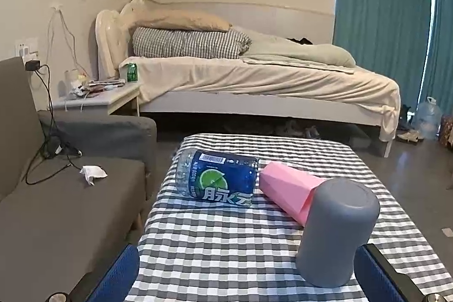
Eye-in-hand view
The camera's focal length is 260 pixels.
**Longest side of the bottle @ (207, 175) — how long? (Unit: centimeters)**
11.0 cm

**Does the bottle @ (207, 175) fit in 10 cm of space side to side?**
yes

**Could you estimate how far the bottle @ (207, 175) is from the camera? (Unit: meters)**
0.347 m

